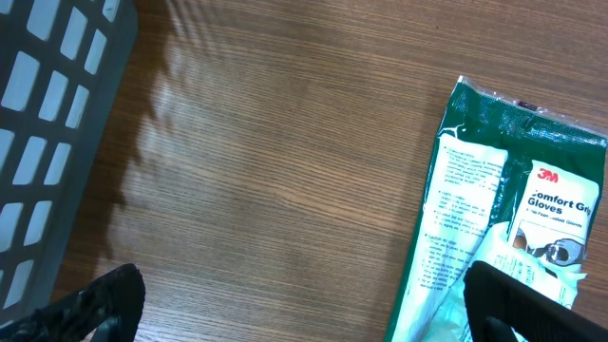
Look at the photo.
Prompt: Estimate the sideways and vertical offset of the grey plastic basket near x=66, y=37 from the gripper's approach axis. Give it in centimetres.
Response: Go 12.8 cm left and 6.5 cm up.

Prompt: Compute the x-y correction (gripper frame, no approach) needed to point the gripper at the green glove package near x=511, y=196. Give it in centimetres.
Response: The gripper should go 15.6 cm right and 4.6 cm down.

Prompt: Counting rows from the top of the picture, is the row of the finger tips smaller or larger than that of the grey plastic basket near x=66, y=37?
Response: The row number is larger for the finger tips.

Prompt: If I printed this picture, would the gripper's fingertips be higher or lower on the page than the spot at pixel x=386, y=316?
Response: The gripper's fingertips are higher in the picture.

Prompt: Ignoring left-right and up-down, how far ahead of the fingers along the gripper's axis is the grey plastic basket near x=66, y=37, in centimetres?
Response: 10.9 cm.

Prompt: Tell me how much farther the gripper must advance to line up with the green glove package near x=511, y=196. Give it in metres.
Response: Around 0.128 m forward.

